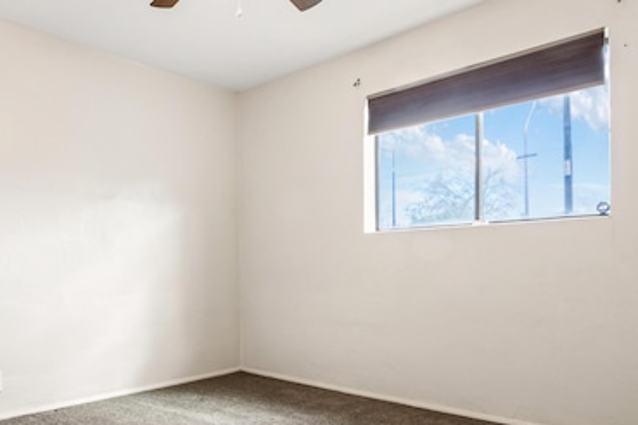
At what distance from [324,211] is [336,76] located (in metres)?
1.06

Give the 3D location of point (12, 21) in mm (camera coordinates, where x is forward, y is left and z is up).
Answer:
(3081, 2039, 1270)

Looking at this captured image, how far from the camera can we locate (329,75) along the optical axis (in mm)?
4093

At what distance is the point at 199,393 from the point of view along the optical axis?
354 centimetres

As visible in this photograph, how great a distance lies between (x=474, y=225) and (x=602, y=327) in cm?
90

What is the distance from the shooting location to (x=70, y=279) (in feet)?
10.6

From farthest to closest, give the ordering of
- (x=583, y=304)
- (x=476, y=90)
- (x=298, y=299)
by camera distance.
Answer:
(x=298, y=299) → (x=476, y=90) → (x=583, y=304)

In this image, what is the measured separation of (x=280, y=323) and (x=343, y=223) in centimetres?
106

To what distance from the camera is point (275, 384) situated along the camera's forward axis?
3.92m

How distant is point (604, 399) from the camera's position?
110 inches

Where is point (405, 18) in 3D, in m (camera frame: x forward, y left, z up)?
(3.51, -0.53, 1.26)

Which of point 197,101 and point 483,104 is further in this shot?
point 197,101

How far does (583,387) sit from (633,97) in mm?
1560

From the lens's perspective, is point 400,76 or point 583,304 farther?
point 400,76

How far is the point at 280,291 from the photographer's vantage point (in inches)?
166

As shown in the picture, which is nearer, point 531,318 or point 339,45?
point 531,318

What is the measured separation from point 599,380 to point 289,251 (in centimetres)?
231

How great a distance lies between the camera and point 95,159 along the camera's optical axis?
3.49 meters

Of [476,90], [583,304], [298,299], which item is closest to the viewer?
[583,304]

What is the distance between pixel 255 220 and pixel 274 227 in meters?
0.25

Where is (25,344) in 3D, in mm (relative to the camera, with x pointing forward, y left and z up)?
(2901, 1984, -886)

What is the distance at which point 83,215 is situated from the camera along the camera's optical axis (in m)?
3.36

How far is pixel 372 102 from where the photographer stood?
3883 millimetres
